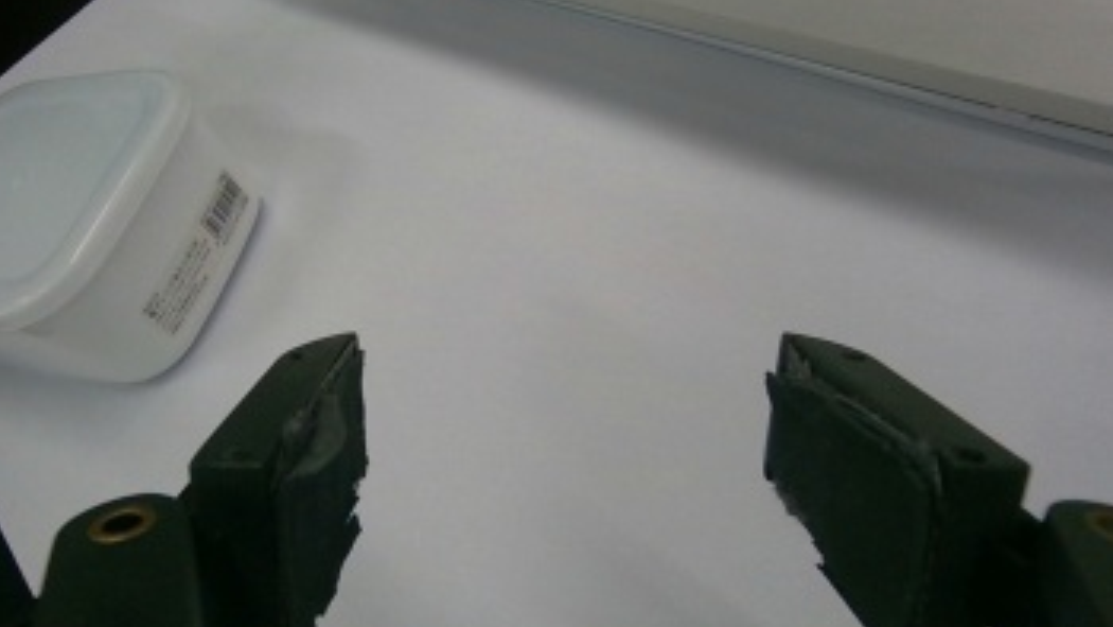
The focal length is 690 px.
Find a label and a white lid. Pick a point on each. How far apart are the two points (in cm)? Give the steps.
Label: at (192, 265), depth ≈ 26.1 cm
White lid: at (1, 233), depth ≈ 23.9 cm
Gap in the image plane ≈ 5.8 cm
Depth gap = 26.1 - 23.9 = 2.2 cm
Total distance = √(gap in the image plane² + depth gap²) = √(5.8² + 2.2²) = 6.2 cm
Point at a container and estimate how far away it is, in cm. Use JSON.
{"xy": [55, 246], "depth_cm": 22.5}
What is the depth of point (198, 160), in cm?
25.8
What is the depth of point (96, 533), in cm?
6.6
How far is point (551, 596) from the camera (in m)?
0.184
